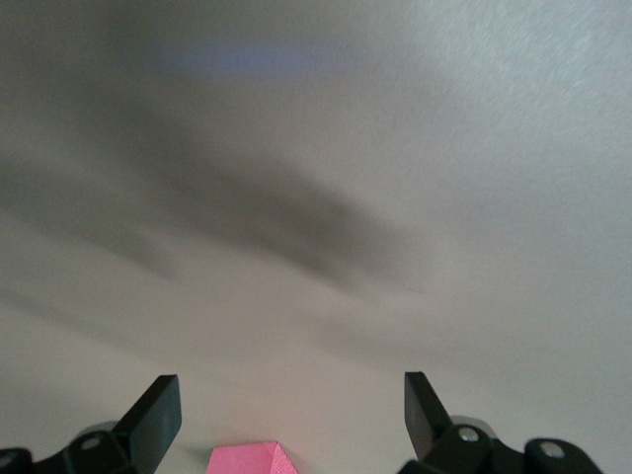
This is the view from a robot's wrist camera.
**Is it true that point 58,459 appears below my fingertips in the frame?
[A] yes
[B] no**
[A]

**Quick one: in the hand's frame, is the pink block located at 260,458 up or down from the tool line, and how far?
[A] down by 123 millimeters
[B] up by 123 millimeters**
[A]

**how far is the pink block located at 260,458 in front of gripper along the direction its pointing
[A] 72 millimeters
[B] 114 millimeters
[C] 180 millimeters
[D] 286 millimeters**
[B]

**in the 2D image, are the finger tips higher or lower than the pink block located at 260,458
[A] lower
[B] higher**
[B]

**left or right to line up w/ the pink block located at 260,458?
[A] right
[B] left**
[B]

